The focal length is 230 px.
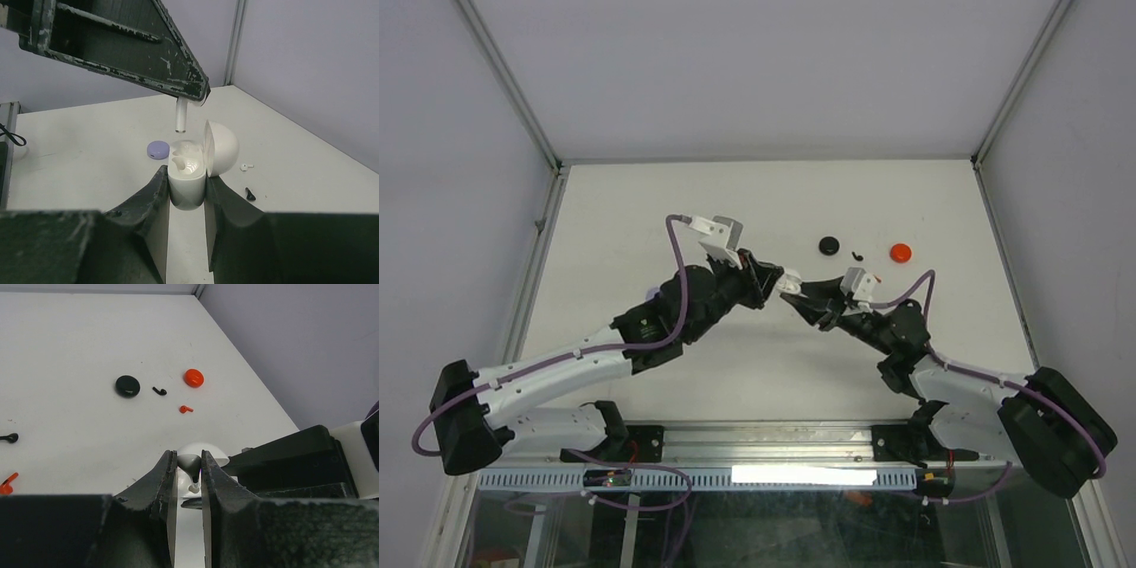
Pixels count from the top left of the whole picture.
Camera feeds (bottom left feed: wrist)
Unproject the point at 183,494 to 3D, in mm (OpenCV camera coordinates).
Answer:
(-4, 50, 173)

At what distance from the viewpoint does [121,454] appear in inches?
16.02

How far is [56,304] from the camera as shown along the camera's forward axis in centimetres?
50.8

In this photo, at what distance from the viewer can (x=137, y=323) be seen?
591 millimetres

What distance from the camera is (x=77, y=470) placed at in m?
0.36

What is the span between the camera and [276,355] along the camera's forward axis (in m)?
0.69

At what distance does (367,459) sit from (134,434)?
0.35 meters

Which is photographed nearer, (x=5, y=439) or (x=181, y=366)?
(x=5, y=439)

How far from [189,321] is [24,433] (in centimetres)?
53.7

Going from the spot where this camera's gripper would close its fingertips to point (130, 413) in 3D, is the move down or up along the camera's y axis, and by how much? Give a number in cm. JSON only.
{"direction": "up", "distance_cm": 4.7}

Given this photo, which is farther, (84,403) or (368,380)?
(368,380)

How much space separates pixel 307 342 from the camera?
0.62 m

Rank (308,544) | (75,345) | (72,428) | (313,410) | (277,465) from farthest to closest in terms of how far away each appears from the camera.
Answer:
(313,410) → (75,345) → (72,428) → (277,465) → (308,544)

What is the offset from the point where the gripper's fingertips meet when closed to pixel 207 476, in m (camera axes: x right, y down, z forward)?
(0.008, 0.003, -0.049)

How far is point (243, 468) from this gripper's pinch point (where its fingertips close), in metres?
0.07

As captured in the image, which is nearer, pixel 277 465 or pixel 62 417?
pixel 277 465

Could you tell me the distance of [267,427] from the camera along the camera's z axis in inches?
23.98

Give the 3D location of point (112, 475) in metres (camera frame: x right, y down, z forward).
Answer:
(-0.128, 0.078, 0.383)

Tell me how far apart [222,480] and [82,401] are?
0.40 metres

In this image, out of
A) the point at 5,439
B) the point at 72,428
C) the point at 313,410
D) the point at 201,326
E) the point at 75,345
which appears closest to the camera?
the point at 5,439

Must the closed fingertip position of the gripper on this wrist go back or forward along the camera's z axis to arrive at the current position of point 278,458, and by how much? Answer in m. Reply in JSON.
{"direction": "forward", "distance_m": 0.039}

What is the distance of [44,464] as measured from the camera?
1.141ft

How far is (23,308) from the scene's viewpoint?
0.47m

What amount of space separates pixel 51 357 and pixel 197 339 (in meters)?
0.38

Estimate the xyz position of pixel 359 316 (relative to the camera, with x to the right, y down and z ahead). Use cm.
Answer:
(38.4, -25.4, 52.1)

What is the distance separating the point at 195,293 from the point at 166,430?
0.59 metres

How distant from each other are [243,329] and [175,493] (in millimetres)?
731
